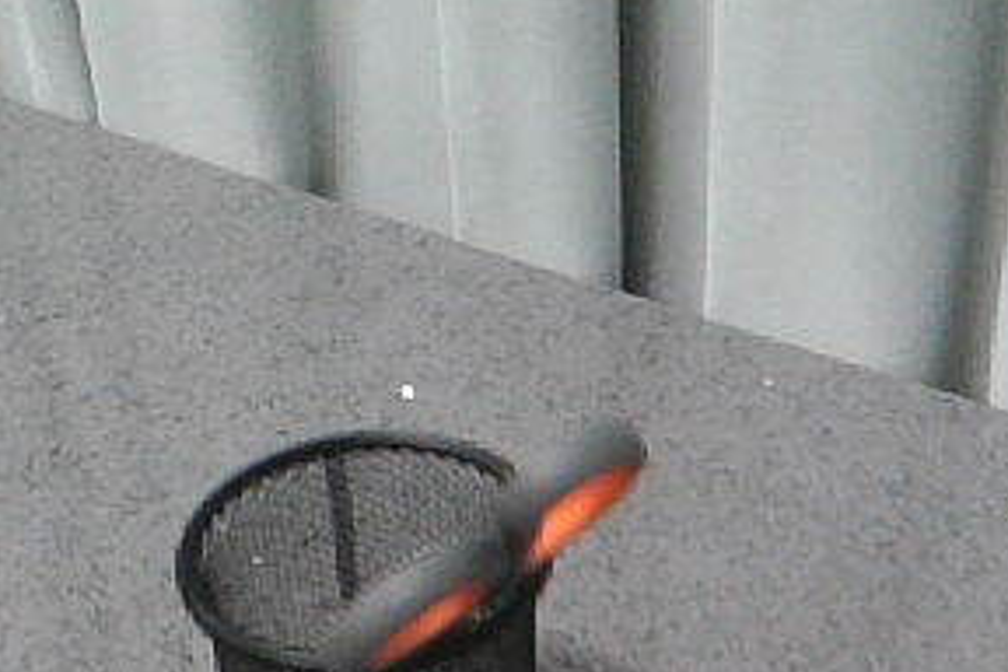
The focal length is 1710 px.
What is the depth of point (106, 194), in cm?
73.1
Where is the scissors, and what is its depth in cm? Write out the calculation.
Pixel: (551, 505)
Edges: (332, 670), (641, 441)
Span in pixels = sqrt((641 - 332)**2 + (670 - 441)**2) = 385 px
Actual span ~ 8.4 cm
Depth = focal length * actual span / span in pixels = 1710 * 8.4 / 385 = 37.3 cm
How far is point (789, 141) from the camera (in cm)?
60.3
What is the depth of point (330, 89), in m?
0.734
